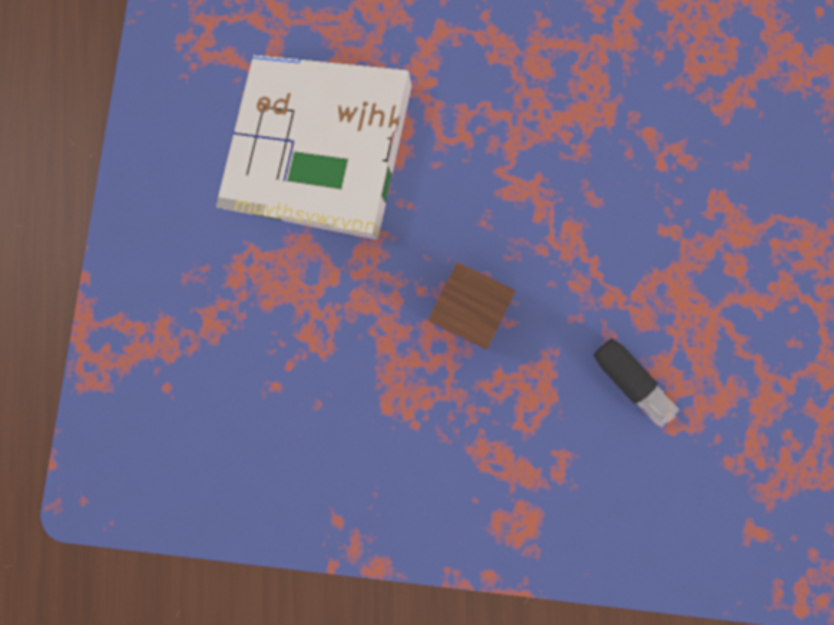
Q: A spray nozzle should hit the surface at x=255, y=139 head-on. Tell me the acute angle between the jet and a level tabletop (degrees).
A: ~78 deg
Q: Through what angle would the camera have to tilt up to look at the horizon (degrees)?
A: ~85 deg
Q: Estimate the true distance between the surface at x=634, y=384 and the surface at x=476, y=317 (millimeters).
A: ~80 mm
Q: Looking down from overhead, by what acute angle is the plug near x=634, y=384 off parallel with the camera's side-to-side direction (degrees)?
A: ~49 deg
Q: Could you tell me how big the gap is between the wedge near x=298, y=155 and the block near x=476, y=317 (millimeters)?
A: ~42 mm
